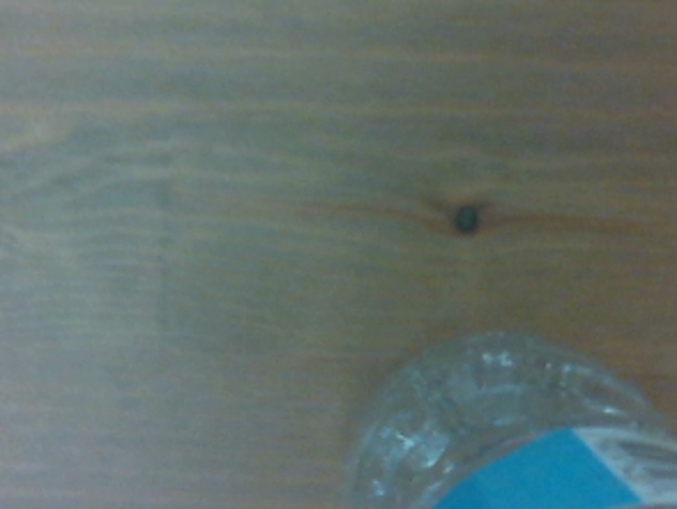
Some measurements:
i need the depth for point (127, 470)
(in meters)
about 0.285 m

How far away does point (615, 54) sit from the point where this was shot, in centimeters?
about 28.1 cm

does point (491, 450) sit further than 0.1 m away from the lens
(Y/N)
Y

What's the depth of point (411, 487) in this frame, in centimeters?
about 22.9 cm

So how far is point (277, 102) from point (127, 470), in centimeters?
about 8.1 cm

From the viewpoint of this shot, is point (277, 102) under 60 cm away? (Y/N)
Y

